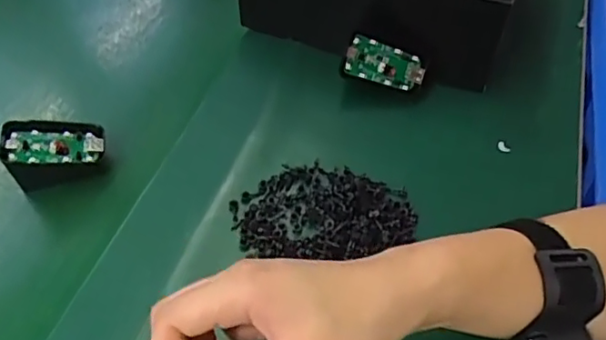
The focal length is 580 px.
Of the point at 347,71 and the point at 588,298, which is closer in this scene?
the point at 588,298

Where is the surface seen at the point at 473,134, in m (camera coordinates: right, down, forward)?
(0.144, -0.030, 0.488)

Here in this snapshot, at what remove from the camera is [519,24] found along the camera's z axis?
52.6 cm

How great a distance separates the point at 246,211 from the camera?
40.0 cm

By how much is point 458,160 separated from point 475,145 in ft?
0.063

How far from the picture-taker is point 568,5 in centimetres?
55.0

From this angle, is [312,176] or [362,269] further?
[312,176]

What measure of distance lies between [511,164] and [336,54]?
17.8cm

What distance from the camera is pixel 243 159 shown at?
0.428 meters

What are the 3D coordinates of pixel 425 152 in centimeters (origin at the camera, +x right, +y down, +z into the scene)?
(10.4, -1.5, 49.2)

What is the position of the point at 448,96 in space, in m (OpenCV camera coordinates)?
(0.122, -0.061, 0.486)

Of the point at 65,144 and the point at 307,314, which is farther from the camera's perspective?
the point at 65,144

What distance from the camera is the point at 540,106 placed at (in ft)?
1.645

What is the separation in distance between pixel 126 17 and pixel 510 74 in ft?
1.197

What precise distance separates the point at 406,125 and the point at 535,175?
0.397ft

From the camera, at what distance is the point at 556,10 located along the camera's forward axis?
1.784 feet

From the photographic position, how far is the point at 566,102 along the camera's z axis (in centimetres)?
50.7

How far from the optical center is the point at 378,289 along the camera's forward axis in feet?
0.856

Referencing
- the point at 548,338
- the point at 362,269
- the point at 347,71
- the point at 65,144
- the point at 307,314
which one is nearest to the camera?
the point at 307,314

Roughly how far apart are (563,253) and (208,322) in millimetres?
182

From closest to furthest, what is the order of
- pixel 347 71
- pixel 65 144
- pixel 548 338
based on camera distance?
1. pixel 548 338
2. pixel 65 144
3. pixel 347 71

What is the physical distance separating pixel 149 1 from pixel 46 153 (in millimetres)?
228

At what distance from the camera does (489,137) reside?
19.26 inches
